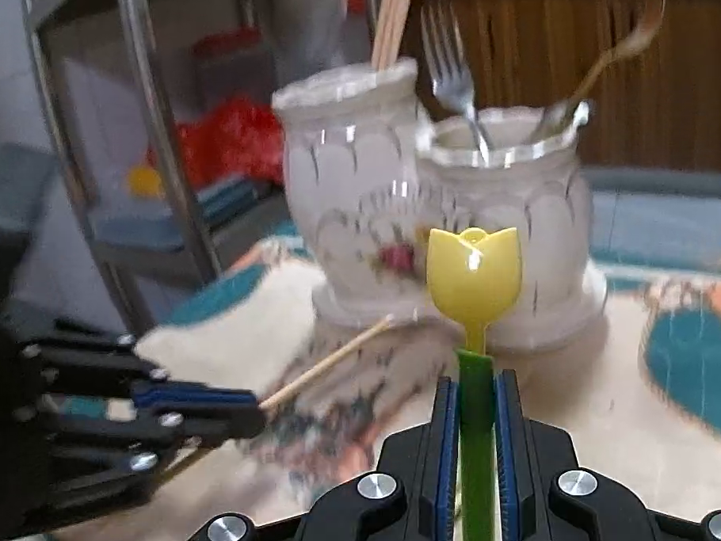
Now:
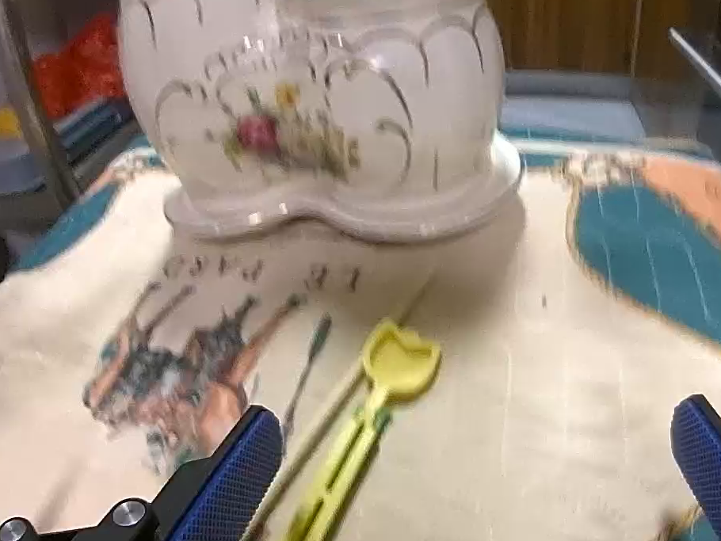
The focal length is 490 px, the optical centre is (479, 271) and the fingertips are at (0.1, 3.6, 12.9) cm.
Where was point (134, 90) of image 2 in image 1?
[297, 210]
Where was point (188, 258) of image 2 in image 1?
[330, 341]
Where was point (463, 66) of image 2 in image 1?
[558, 224]
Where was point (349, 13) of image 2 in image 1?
[473, 178]
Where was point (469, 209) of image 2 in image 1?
[561, 328]
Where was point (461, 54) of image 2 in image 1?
[557, 215]
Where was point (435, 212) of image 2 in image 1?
[534, 330]
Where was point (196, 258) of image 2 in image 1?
[336, 342]
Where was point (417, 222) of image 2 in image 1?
[520, 337]
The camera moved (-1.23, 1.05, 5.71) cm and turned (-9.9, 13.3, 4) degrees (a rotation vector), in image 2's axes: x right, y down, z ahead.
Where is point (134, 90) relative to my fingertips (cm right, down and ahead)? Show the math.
Same point in image 1: (297, 210)
Lens distortion: too large to triangulate
Depth ≈ 15.6 cm
Right of the camera ≈ -14.4 cm
Down from the camera ≈ -7.5 cm
From the fingertips = (right, down, depth) - fingertips = (-14.4, -7.5, 15.6) - (0.1, 3.6, 12.9) = (-14.5, -11.1, 2.7) cm
If I closed now, would that point be between the fingertips? no
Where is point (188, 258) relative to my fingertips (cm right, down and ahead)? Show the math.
Same point in image 1: (330, 341)
Lens distortion: too large to triangulate
Depth ≈ 21.7 cm
Right of the camera ≈ -14.7 cm
Down from the camera ≈ -0.7 cm
From the fingertips = (right, down, depth) - fingertips = (-14.7, -0.7, 21.7) - (0.1, 3.6, 12.9) = (-14.8, -4.3, 8.8) cm
If I closed now, would that point be between the fingertips? no
